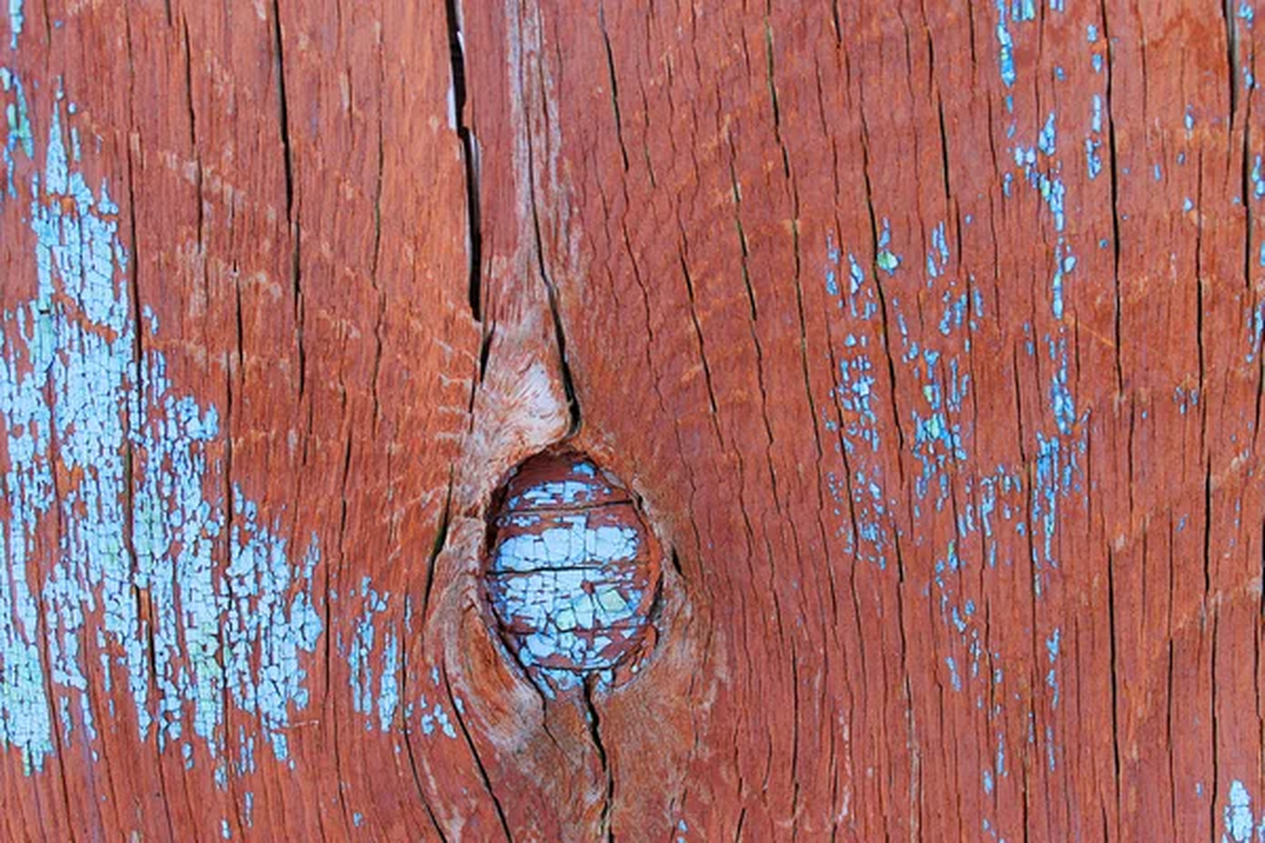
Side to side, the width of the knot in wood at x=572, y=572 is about 30 millimetres.
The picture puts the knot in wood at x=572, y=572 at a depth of 291 millimetres.
